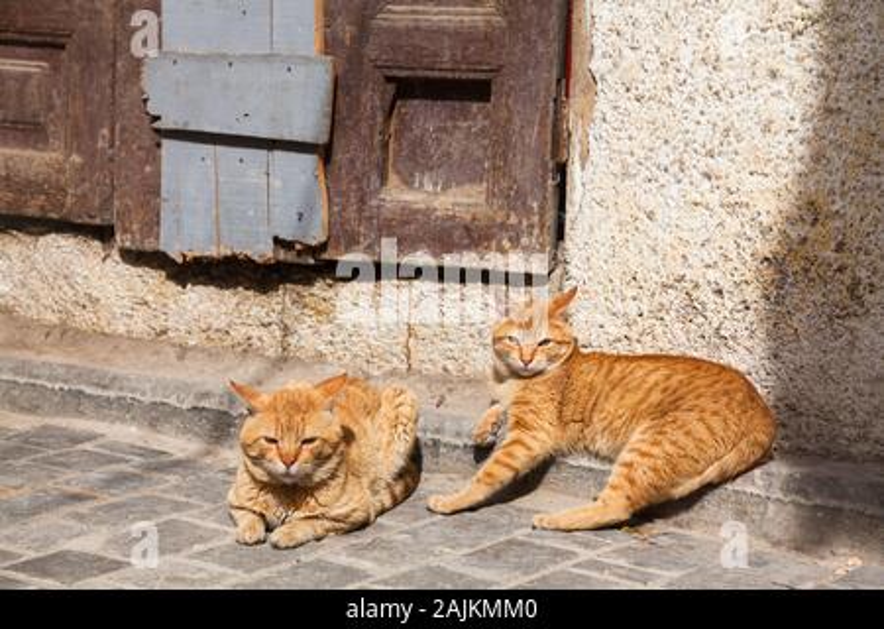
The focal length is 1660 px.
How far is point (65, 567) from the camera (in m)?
5.098
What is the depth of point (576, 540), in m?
5.504
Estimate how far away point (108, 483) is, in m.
6.023
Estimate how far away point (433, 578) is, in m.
5.051
